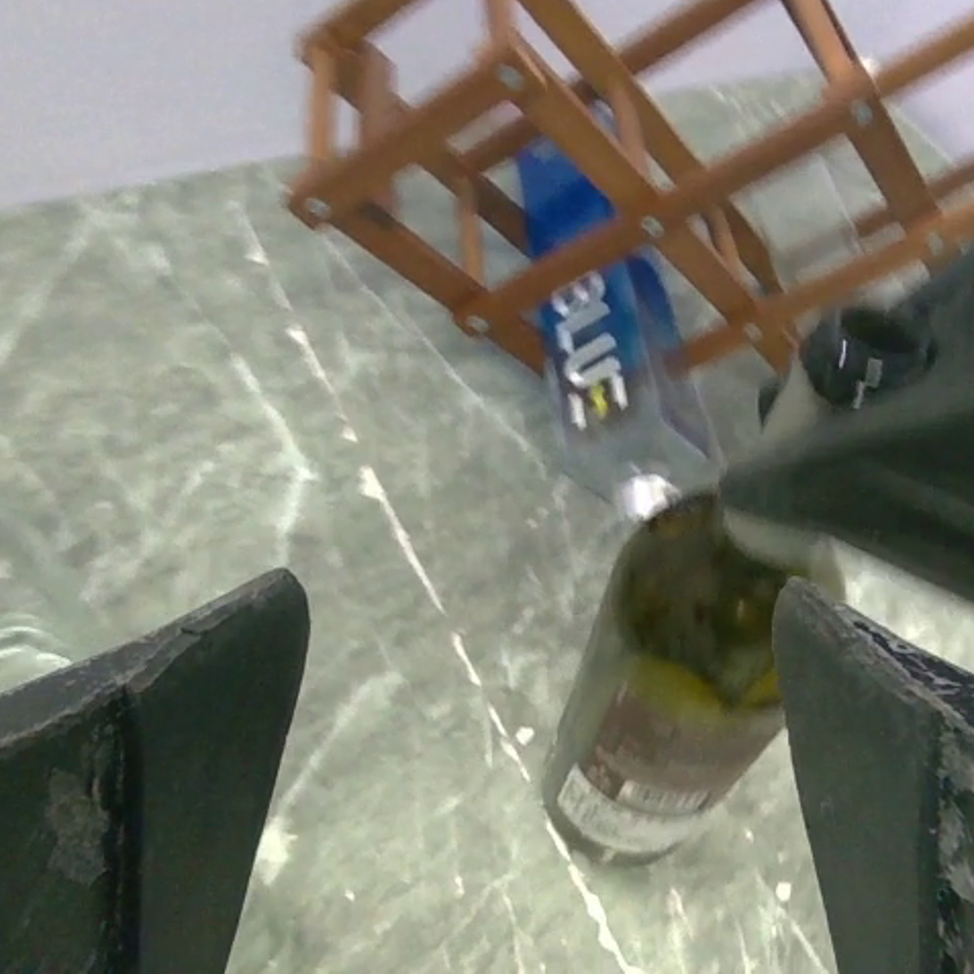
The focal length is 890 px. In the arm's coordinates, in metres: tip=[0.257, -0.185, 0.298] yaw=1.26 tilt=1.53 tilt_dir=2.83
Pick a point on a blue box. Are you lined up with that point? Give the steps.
Blue box: pixel (631, 417)
Spot straight below the gripper: (433, 923)
Offset right in the image ≈ 0.066 m
Offset up in the image ≈ 0.207 m
Image right, in the arm's axes = (cos(yaw), sin(yaw)) = (cos(1.26), sin(1.26)) = (0.306, 0.952)
Image up, in the arm's axes = (-sin(yaw), cos(yaw)) = (-0.952, 0.306)
Move = offset right × image right + offset up × image up = 0.066 × (0.306, 0.952) + 0.207 × (-0.952, 0.306) = (-0.177, 0.126) m
New position = tip + move = (0.257, -0.185) + (-0.177, 0.126) = (0.080, -0.059) m
Length of the move = √((-0.177)² + 0.126²) = 0.217 m
Lined up (within 0.02 m)? 0.217 ≥ 0.02, so no
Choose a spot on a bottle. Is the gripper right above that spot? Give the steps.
Bottle: pixel (674, 717)
Spot straight below the gripper: (433, 923)
Offset right in the image ≈ 0.059 m
Offset up in the image ≈ 0.031 m
Image right, in the arm's axes = (cos(yaw), sin(yaw)) = (cos(1.26), sin(1.26)) = (0.306, 0.952)
Image up, in the arm's axes = (-sin(yaw), cos(yaw)) = (-0.952, 0.306)
Move = offset right × image right + offset up × image up = 0.059 × (0.306, 0.952) + 0.031 × (-0.952, 0.306) = (-0.011, 0.066) m
New position = tip + move = (0.257, -0.185) + (-0.011, 0.066) = (0.246, -0.119) m
Length of the move = √((-0.011)² + 0.066²) = 0.067 m
Lined up (within 0.02 m)? 0.067 ≥ 0.02, so no
